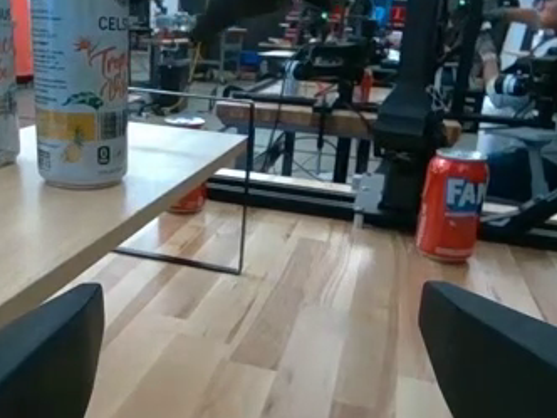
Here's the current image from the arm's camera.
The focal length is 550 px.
<question>Tell me which way the red can located at (x=455, y=187) should move sideways to be centred in the frame.</question>
<answer>Left.</answer>
<question>Is the width of the red can located at (x=455, y=187) shorter than 6 inches?</question>
<answer>Yes.</answer>
<question>Horizontally speaking, does the lid located at (x=455, y=153) need to move left or right to be in the middle of the image?</question>
<answer>Left.</answer>
